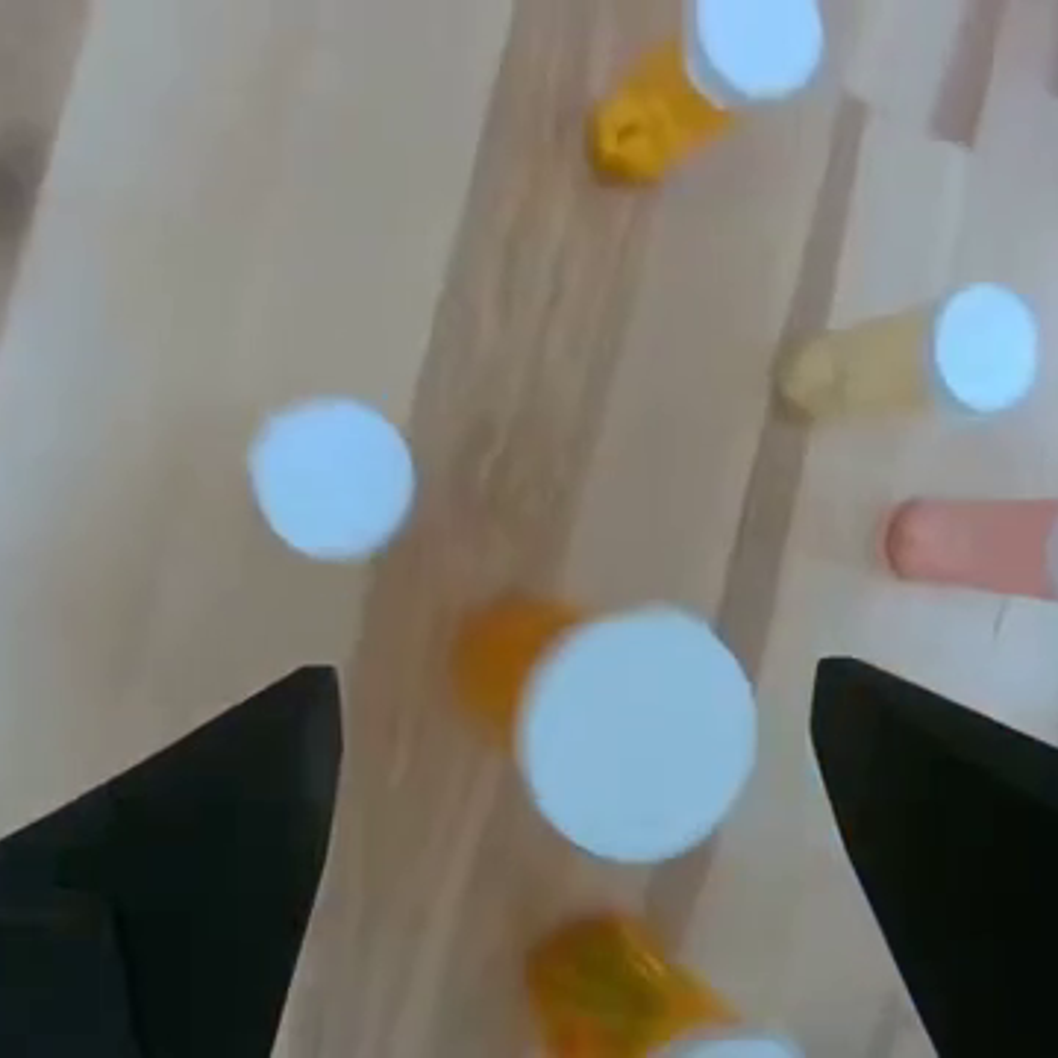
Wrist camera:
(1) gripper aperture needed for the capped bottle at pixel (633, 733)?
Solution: roughly 4.3 cm
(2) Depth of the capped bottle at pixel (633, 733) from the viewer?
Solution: roughly 17.0 cm
